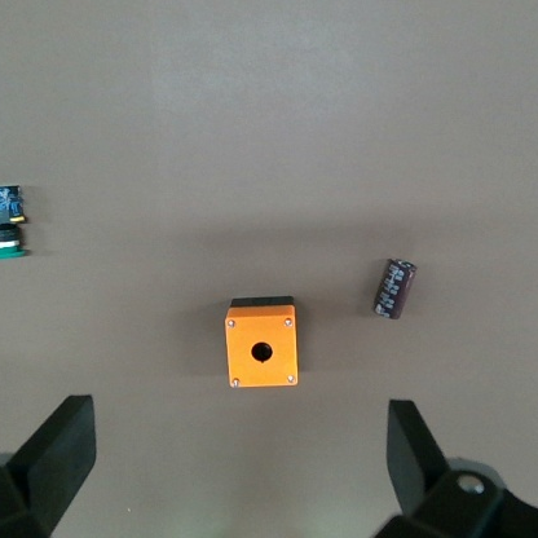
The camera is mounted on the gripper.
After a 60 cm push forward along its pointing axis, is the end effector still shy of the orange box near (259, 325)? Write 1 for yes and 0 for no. 0
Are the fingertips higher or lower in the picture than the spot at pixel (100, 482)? higher
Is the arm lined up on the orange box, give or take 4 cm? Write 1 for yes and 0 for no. 0
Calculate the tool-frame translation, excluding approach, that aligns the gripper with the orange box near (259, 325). left 0.6 cm and down 7.9 cm
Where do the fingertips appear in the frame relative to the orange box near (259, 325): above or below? below
